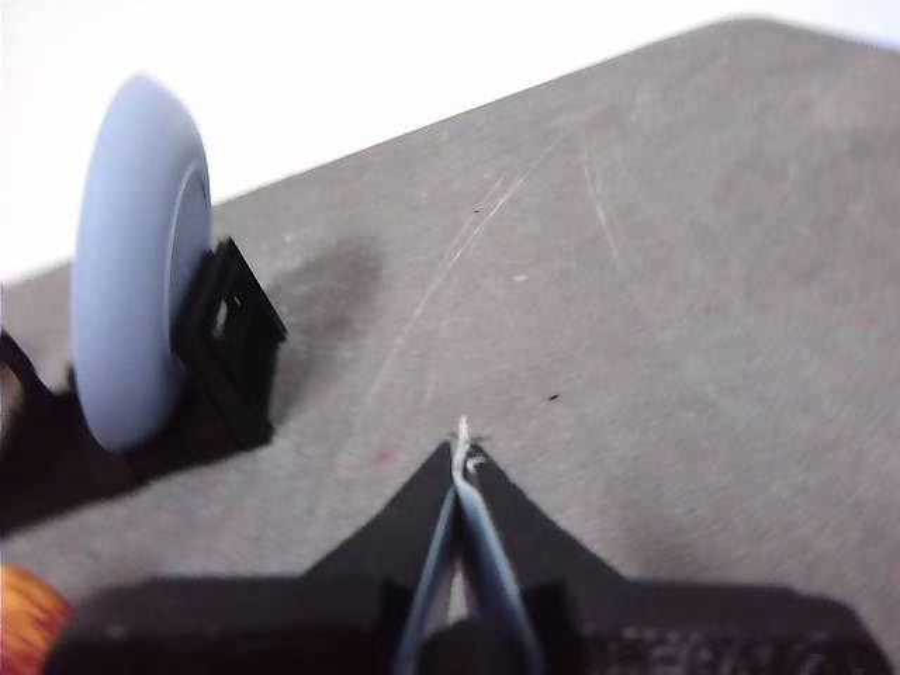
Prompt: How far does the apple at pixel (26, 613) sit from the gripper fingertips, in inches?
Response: 8.1 inches.

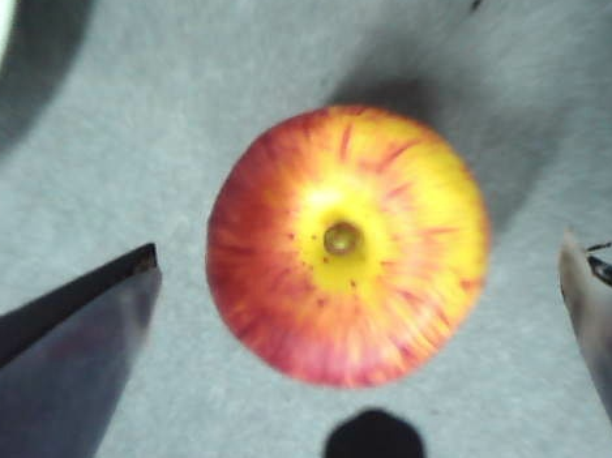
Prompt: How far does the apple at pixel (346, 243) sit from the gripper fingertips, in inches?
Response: 0.2 inches.

